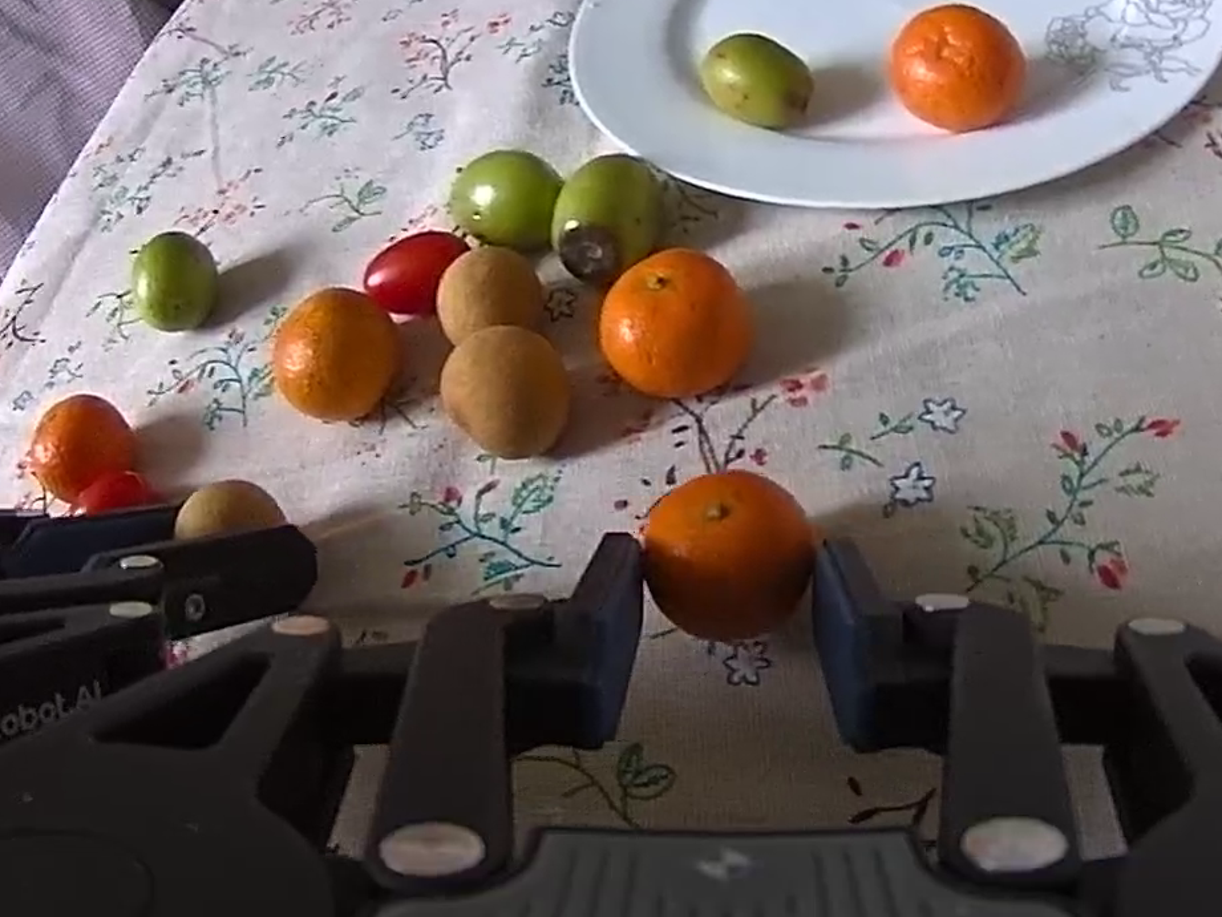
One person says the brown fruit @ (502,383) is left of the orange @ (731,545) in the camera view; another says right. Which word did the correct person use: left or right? left
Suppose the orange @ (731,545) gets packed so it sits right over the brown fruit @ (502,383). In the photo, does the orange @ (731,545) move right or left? left
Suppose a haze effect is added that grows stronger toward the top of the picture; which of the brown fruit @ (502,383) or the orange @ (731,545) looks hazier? the brown fruit
